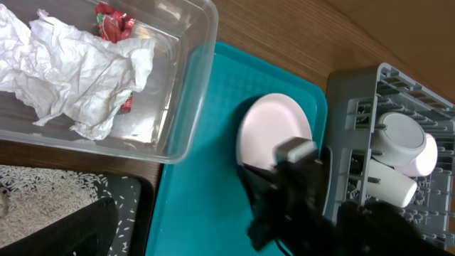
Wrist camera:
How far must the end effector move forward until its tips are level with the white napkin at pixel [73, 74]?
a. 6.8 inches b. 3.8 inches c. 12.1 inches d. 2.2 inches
a
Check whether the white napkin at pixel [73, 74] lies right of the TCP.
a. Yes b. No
b
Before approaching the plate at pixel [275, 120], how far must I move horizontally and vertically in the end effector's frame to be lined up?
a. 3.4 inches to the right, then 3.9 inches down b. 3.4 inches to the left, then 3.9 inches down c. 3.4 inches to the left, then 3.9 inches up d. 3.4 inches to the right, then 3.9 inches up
a
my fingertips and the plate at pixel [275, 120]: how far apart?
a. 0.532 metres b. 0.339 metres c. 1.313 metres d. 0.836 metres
b
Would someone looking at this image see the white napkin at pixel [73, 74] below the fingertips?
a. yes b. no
b
